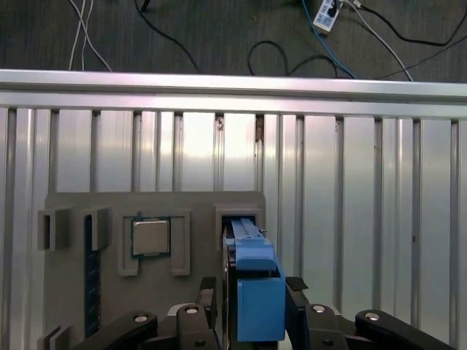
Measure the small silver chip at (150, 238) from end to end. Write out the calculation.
Physical size: about 3.2 cm
Edge pixels: (150, 220), (150, 255)
Apparent size = 255 - 220 = 35 px
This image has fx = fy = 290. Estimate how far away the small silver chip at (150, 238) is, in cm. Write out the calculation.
Depth = focal length * physical size / apparent size = 290 * 3.2 / 35 = 26.5 cm
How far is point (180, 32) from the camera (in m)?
1.119
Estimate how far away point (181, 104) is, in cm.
28.3
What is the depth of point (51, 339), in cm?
24.6
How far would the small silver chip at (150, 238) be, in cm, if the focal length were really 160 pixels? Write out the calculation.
Depth = focal length * physical size / apparent size = 160 * 3.2 / 35 = 14.6 cm
